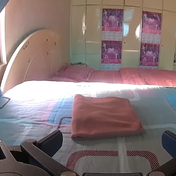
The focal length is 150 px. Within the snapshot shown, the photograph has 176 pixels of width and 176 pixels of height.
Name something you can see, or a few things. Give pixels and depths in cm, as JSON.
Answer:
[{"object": "folded pink cloth", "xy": [103, 117], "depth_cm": 52.1}]

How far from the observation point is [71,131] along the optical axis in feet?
1.540

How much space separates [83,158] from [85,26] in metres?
2.723

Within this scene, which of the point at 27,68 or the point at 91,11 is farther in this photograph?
the point at 91,11

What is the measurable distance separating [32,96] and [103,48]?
7.538ft

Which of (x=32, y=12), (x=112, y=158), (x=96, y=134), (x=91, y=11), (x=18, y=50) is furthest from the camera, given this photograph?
(x=91, y=11)

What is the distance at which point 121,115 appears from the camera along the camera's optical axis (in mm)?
543

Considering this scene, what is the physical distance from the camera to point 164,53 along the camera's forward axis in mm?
2746

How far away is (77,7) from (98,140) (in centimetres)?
277.8

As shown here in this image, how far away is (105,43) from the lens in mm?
2806

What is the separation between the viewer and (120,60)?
287.5 centimetres

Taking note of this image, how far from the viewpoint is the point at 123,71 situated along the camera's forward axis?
212.7cm

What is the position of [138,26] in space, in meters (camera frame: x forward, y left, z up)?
(2.626, -0.926, 1.206)

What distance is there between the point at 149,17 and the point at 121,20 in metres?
0.560

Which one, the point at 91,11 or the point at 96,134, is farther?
the point at 91,11

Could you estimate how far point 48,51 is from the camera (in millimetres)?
1740

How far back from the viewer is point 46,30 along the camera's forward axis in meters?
1.616

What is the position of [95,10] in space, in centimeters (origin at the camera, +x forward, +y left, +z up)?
(260.9, -9.2, 146.8)
